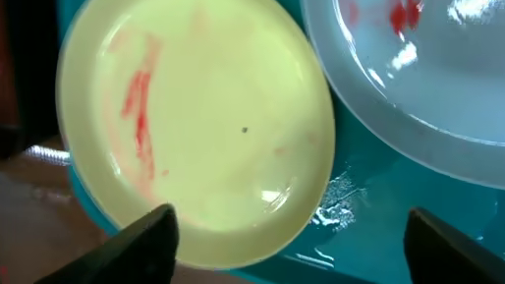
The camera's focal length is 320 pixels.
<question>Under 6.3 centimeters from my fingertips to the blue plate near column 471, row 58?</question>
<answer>No</answer>
